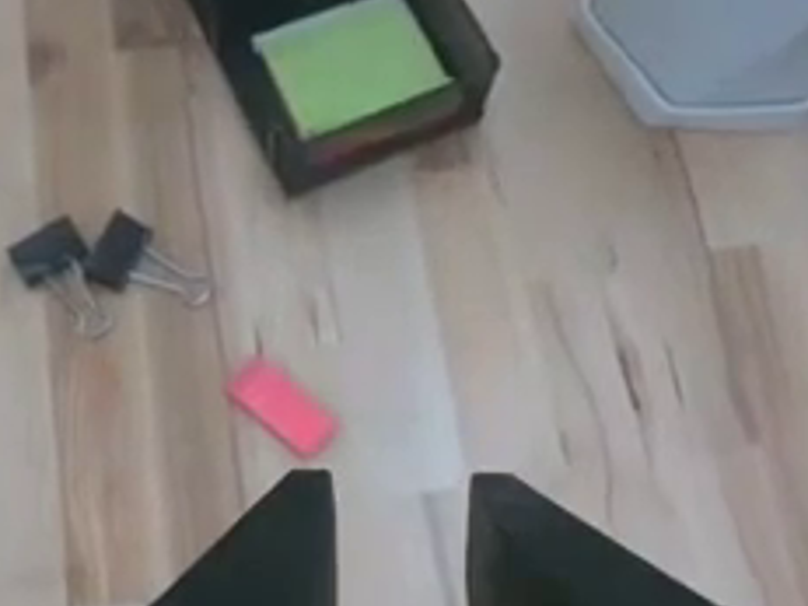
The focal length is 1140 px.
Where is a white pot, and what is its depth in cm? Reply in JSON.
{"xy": [722, 29], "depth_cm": 46.0}
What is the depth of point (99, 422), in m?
0.50
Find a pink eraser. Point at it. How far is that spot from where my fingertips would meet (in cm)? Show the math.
Where the fingertips would meet: pixel (399, 512), depth ~ 10.9 cm
Pink eraser: pixel (271, 397), depth ~ 50.0 cm
Forward = object depth - fingertip depth = 50.0 - 10.9 = 39.1 cm
Right of the fingertips ~ -1.9 cm
Down from the fingertips ~ 1.6 cm
Straight-line distance = sqrt(forward**2 + right**2 + down**2) = sqrt(39.1**2 + (-1.9)**2 + 1.6**2) = 39.2 cm
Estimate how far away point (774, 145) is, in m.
0.54
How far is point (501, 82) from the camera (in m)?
0.56
